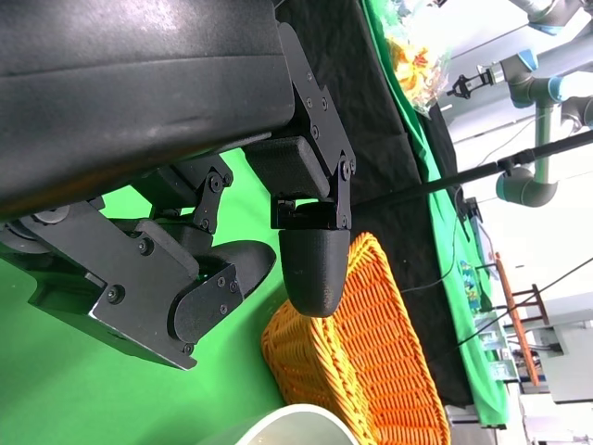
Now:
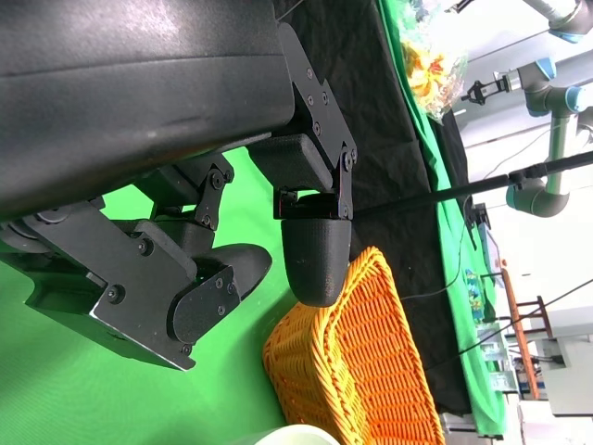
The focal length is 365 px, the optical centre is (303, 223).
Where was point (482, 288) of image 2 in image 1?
[477, 280]
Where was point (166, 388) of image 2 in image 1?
[164, 376]
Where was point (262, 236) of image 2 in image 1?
[256, 226]
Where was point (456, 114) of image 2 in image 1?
[442, 109]
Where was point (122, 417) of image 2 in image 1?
[120, 405]
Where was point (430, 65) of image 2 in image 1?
[414, 58]
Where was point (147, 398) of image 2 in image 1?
[145, 385]
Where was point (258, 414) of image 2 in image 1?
[258, 402]
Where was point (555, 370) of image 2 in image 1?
[553, 358]
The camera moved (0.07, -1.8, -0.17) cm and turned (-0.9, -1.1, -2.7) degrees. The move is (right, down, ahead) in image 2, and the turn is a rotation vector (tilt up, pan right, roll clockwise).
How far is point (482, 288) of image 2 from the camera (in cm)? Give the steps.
In image 1: (477, 280)
Lens distortion: small
With the camera's turn undone = (477, 280) rotated by (0.9, 1.1, 2.7) degrees = (482, 283)
Parallax in y = 283 - 288 = -5 px, too small to triangulate
Depth ≈ 102.3 cm
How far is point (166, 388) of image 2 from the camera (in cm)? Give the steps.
In image 1: (164, 376)
Lens distortion: small
With the camera's turn undone = (164, 376) rotated by (0.9, 1.1, 2.7) degrees = (166, 362)
Parallax in y = 362 - 388 = -26 px
Pixels from centre = 362 - 223 = 139 px
Depth = (focal length * move down - pixels from centre * move ahead) / parallax = (365 * (-1.8) - 139 * (-0.17)) / (-26) = (-657 - (-23.63)) / (-26) = -633.37 / (-26) = 24.4 cm
